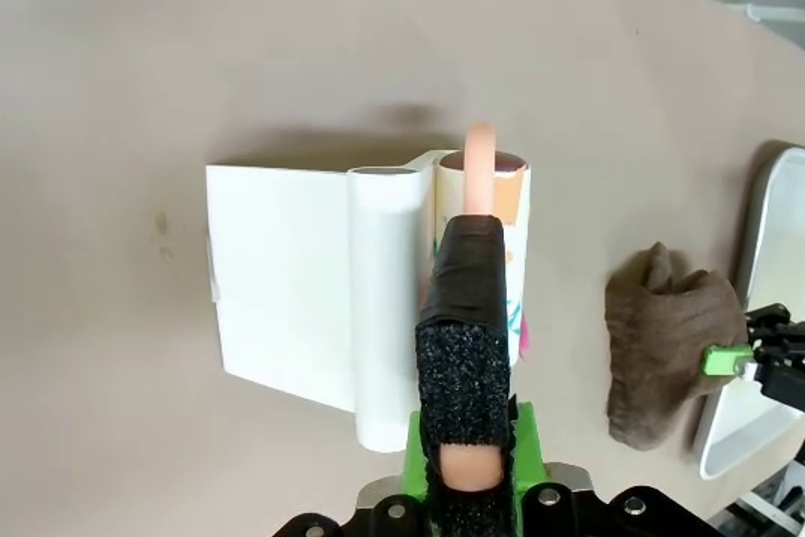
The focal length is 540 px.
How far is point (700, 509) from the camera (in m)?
0.635
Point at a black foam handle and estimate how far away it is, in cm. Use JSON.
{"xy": [466, 284], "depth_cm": 13.1}
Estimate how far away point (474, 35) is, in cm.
26.0
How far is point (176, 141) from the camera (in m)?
0.207
